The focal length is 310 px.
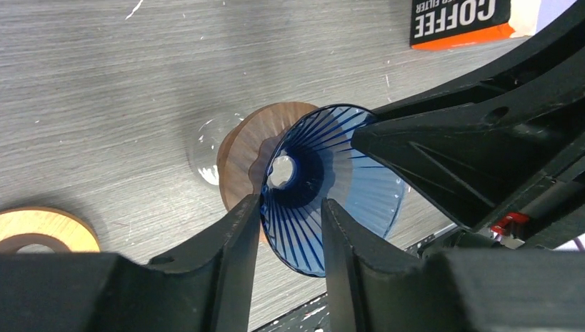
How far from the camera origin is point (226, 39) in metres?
0.317

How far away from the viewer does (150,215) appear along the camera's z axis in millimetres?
307

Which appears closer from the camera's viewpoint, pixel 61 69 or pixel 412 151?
pixel 412 151

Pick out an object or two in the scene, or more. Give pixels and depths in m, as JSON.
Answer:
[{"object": "brown wooden collar", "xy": [76, 232], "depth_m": 0.259}]

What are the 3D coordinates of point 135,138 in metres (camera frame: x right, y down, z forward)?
(-0.149, -0.026, 0.291)

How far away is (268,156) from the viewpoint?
197 millimetres

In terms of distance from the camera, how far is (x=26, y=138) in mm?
253

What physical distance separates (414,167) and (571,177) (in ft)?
0.213

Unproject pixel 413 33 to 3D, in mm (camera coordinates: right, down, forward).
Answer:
(169, -184, 427)

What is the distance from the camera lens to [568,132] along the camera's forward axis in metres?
0.106

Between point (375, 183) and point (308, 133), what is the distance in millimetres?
55

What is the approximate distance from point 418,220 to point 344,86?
25.9cm

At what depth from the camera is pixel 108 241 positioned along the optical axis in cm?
29.3

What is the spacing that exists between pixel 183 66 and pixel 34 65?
0.381 feet

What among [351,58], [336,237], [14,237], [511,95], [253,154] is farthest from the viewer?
[351,58]

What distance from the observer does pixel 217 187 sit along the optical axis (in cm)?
33.5

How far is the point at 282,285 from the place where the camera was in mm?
395

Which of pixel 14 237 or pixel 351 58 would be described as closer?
pixel 14 237
